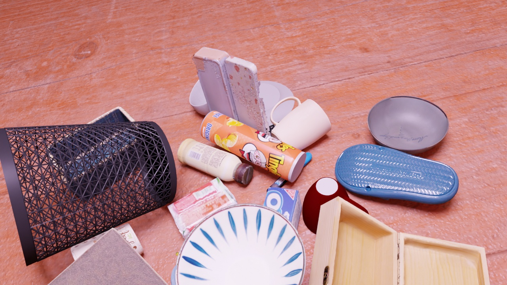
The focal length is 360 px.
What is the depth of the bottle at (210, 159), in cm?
73.9
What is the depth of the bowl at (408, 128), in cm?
71.8
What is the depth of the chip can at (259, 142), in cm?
71.6
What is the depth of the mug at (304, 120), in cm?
74.9
